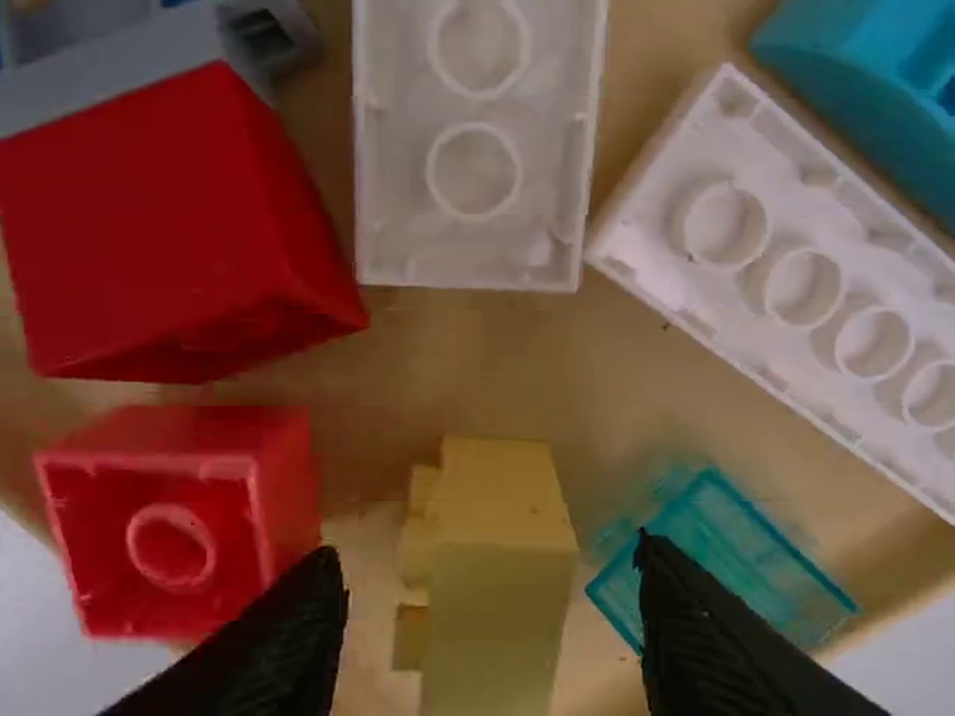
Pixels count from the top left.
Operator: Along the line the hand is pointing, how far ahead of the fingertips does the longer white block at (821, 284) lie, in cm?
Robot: Looks like 1.2 cm.
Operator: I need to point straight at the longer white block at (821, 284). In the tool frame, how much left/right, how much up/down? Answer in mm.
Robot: Shift 49 mm right and 45 mm up.
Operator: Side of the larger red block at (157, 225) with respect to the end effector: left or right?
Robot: Pretty sure it's left.
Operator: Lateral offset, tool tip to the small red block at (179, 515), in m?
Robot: Estimate: 0.043 m left.
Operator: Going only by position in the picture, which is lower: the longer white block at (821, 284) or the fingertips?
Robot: The fingertips are lower in the picture.
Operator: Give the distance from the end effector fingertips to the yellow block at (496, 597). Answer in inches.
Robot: The gap is 0.8 in.
